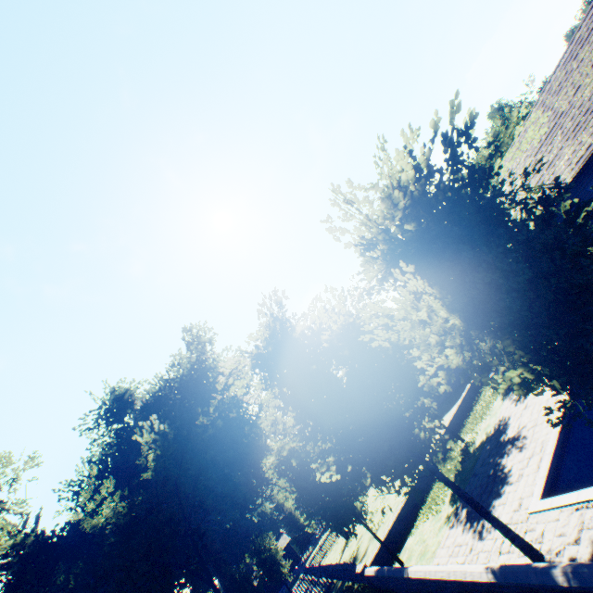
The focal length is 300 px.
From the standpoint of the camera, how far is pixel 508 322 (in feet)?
10.4

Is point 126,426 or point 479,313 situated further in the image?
point 126,426

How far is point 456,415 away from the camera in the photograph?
19578mm

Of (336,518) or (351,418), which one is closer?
(351,418)

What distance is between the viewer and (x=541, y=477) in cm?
810

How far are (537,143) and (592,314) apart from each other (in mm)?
23691

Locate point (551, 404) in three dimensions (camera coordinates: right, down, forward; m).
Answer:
(8.95, 3.78, 10.39)

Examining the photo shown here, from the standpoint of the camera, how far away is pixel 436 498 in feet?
47.2

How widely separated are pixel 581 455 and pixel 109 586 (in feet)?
128

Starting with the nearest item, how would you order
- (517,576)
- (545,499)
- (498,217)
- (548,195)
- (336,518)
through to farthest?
(548,195)
(498,217)
(517,576)
(545,499)
(336,518)

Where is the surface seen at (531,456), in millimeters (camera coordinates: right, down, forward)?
(7421, 5049, 9367)

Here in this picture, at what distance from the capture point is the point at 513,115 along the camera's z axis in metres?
3.16

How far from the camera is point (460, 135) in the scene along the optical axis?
3.32 metres

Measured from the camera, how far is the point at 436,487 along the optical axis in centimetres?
1530

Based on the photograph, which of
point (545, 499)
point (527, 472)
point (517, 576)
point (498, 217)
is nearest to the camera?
point (498, 217)

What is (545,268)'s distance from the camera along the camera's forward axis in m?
2.63

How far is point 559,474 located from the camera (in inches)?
319

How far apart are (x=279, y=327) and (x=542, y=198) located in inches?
282

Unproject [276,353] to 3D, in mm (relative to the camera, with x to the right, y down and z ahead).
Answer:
(-608, 1740, 9055)

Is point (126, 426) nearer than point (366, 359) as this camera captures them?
No

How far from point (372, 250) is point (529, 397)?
42.3ft

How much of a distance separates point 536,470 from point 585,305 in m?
9.07

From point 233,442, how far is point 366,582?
2062 cm
